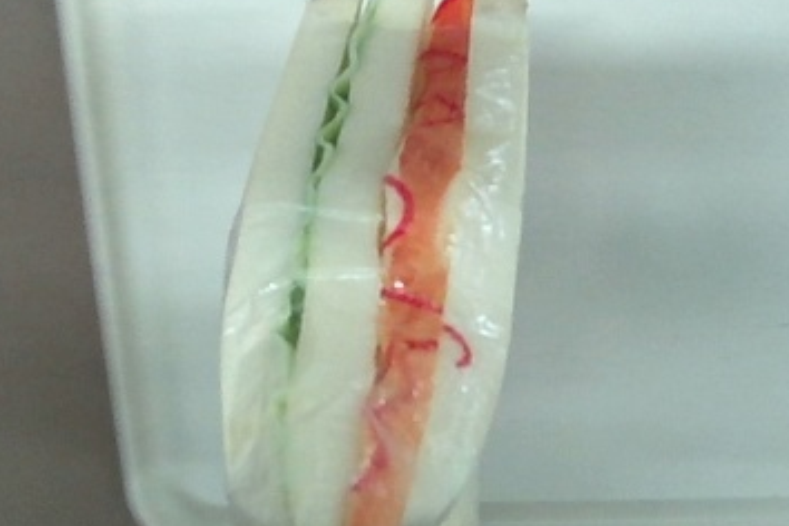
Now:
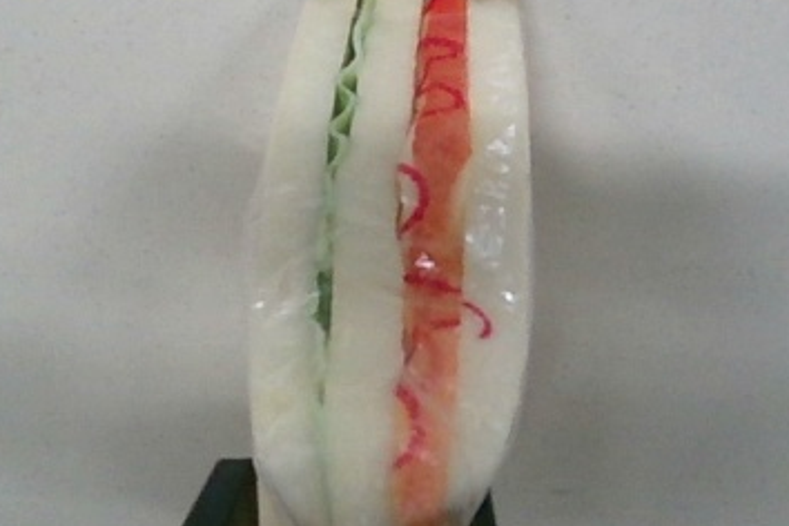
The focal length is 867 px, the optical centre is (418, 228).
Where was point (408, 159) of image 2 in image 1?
moved
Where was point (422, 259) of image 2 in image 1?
moved
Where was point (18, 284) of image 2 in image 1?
hidden
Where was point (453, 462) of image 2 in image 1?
moved
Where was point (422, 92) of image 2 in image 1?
moved
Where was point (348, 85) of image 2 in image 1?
moved
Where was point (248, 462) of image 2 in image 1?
on the gripper
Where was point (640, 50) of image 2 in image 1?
out of view
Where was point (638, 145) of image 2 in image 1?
out of view
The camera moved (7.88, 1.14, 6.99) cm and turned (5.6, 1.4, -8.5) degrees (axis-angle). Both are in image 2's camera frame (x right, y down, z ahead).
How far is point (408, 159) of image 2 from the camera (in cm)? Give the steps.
Same point in image 1: it moved, so can't triangulate
Estimated depth ~ 14.6 cm
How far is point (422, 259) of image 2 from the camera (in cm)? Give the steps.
Same point in image 1: it moved, so can't triangulate
Estimated depth ~ 14.0 cm
